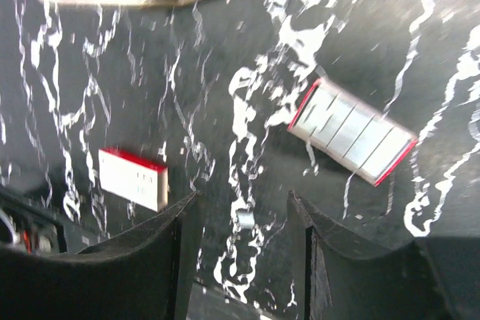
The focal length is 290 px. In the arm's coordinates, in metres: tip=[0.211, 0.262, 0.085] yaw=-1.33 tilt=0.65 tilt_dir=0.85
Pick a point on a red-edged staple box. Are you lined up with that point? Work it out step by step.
Red-edged staple box: at (134, 178)
Where the gripper would land if it went straight down: (286, 155)
Offset right in the picture ~ -0.137 m
Offset up in the picture ~ -0.034 m
Picture right, in the arm's axes = (cos(yaw), sin(yaw)) = (cos(-1.33), sin(-1.33)) = (0.238, -0.971)
Picture up, in the arm's axes = (-sin(yaw), cos(yaw)) = (0.971, 0.238)
Move = offset right * picture right + offset up * picture up = -0.137 * (0.238, -0.971) + (-0.034) * (0.971, 0.238) = (-0.066, 0.125) m
New position = tip + move = (0.211, 0.262) + (-0.066, 0.125) = (0.145, 0.387) m
Distance to move = sqrt((-0.066)**2 + 0.125**2) = 0.141 m
Lined up (within 0.02 m)? 0.141 >= 0.02, so no
